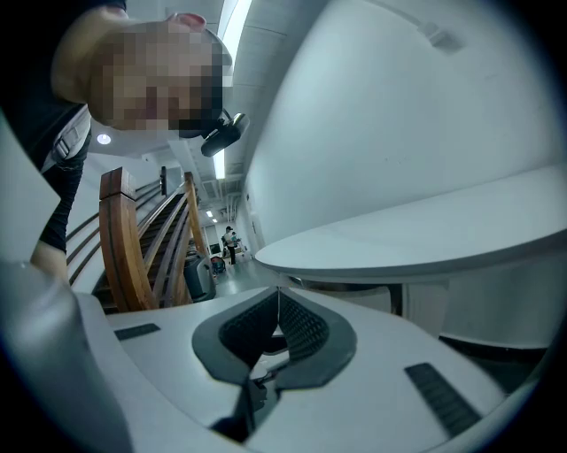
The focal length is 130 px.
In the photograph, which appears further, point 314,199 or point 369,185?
point 314,199

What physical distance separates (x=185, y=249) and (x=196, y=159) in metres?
1.868

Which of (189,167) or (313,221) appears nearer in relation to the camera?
(313,221)

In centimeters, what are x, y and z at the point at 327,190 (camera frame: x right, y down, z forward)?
(31.0, -23.6, 91.7)

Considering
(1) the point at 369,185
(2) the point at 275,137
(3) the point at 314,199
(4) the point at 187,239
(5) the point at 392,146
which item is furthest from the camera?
(4) the point at 187,239

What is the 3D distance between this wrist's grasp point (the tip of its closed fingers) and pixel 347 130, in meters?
0.859

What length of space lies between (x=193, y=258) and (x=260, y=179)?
5.304ft

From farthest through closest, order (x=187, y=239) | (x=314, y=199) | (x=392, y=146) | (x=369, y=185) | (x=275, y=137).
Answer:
(x=187, y=239), (x=275, y=137), (x=314, y=199), (x=369, y=185), (x=392, y=146)

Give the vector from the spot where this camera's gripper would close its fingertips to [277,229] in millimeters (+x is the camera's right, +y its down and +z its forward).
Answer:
(-88, 39, 1919)

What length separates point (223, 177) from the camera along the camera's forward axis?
2.852 metres

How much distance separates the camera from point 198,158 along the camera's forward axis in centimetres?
229.8

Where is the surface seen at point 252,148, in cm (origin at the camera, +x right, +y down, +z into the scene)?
(-55.2, -134.4, 216.5)

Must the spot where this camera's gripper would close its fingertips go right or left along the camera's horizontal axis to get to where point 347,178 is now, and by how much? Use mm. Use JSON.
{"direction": "right", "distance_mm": 387}

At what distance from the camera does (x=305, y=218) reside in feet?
4.174

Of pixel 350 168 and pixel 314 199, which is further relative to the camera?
pixel 314 199

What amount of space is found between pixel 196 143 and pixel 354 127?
8.124 feet

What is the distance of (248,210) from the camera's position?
360.4cm

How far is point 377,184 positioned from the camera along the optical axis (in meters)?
0.574

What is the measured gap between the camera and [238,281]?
2.473m

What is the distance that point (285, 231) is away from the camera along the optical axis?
5.766 feet

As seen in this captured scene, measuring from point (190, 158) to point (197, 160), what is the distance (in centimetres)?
37.4

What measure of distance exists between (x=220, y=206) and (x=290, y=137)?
4.114 metres

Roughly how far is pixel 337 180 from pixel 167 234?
5.657ft

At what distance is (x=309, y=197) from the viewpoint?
112.4 cm

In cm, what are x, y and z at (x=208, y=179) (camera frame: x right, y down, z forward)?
(-196.1, -115.9, 312.4)

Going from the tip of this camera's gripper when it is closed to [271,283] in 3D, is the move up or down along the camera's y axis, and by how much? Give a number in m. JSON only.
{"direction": "down", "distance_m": 0.954}

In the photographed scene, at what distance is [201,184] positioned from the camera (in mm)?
3053
